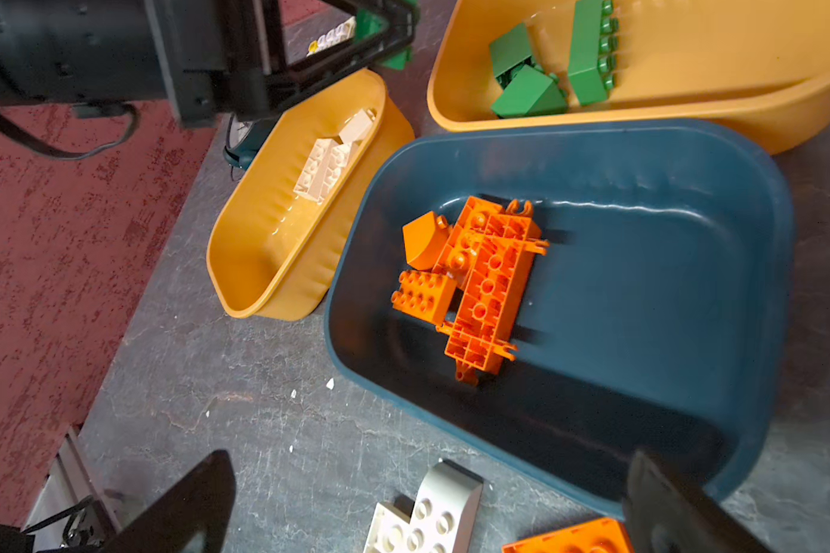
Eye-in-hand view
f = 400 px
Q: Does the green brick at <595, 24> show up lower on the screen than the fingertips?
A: No.
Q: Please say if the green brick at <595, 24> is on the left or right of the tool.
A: Right.
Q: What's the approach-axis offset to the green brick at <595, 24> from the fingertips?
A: 25 centimetres.
